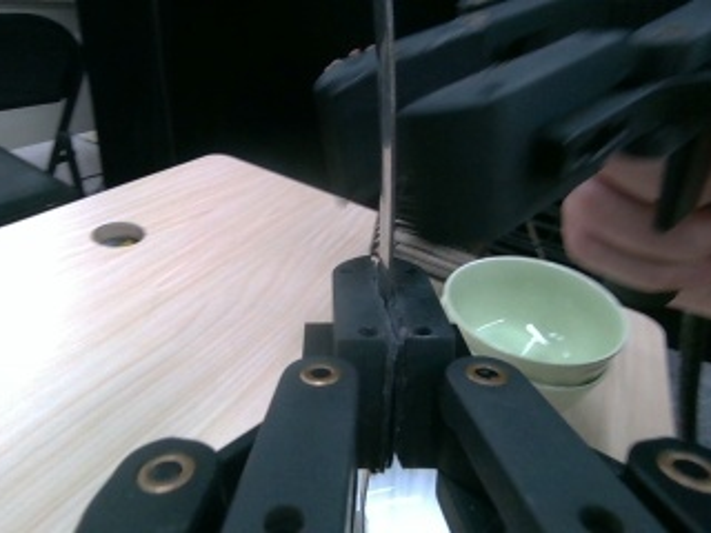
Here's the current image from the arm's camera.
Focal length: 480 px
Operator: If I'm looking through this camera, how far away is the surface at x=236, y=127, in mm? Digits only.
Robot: 1426
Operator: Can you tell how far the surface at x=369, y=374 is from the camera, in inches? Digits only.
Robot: 2.7
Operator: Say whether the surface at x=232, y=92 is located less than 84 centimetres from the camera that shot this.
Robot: Nope
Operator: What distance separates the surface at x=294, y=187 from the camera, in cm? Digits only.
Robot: 63.8
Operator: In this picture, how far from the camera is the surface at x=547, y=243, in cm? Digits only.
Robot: 44.3
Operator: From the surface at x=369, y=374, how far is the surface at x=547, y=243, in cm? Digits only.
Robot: 41.3
